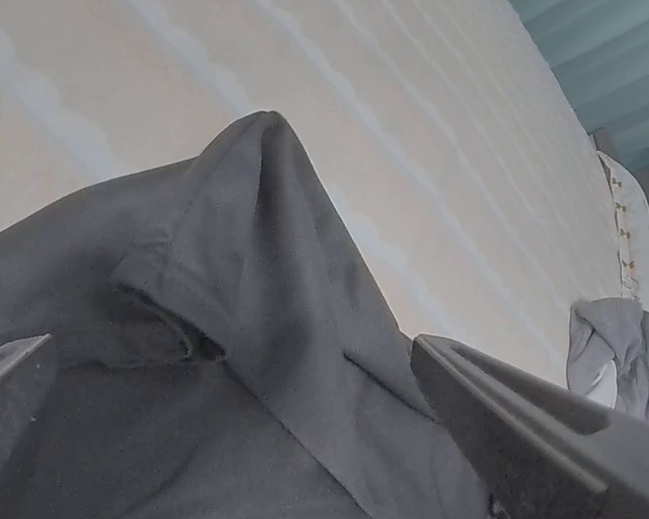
[request] So how far is the surface at (x=395, y=14) from the surface at (x=459, y=182)? A rough figure will do. Reply in plain English.
[reply] Straight-line distance, the surface at (x=395, y=14) to the surface at (x=459, y=182): 171 millimeters.
[request] So how far is the surface at (x=582, y=120) from the surface at (x=350, y=200)? A rough figure will do. Reply in plain English.
[reply] Straight-line distance, the surface at (x=582, y=120) to the surface at (x=350, y=200): 1629 millimeters.
[request] So how far is the surface at (x=25, y=52) from the surface at (x=297, y=453)? A rough figure will do. Reply in plain English.
[reply] Straight-line distance, the surface at (x=25, y=52) to the surface at (x=297, y=453): 205 millimeters.
[request] Please report the distance between the lens and the surface at (x=297, y=453). A rough figure will do. Answer in a sentence.
[reply] Seen from the camera, the surface at (x=297, y=453) lies at a depth of 170 millimeters.
